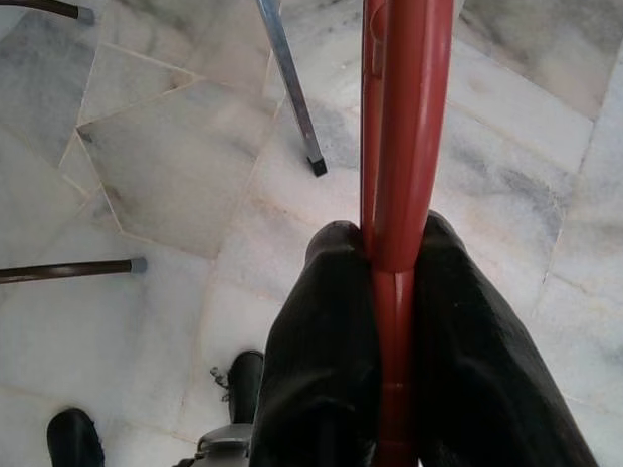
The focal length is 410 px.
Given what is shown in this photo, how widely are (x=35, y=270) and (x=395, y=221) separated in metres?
0.655

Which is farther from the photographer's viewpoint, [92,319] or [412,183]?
[92,319]

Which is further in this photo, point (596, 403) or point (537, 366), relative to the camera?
point (596, 403)

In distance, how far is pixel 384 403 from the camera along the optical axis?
0.066 metres

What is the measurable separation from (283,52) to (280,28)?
0.033 meters

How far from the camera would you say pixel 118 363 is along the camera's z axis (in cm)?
66.6

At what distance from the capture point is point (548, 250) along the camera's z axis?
0.729 m

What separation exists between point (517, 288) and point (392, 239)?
749 millimetres

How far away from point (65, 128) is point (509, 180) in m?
0.800

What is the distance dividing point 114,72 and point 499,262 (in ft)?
2.526

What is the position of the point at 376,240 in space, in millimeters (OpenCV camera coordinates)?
(11, 1, 68)

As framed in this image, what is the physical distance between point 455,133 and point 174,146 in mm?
508

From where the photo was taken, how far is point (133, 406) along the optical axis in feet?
2.158

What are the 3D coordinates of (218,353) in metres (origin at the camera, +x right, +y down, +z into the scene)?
(-0.154, 0.198, 0.675)

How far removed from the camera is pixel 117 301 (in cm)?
68.1

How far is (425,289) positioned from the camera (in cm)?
6.5

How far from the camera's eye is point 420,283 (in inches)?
2.62

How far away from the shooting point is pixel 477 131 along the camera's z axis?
2.448ft

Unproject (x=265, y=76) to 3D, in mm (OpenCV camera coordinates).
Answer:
(-83, -286, 739)

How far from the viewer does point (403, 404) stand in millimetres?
66

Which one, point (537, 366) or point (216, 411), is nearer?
point (537, 366)
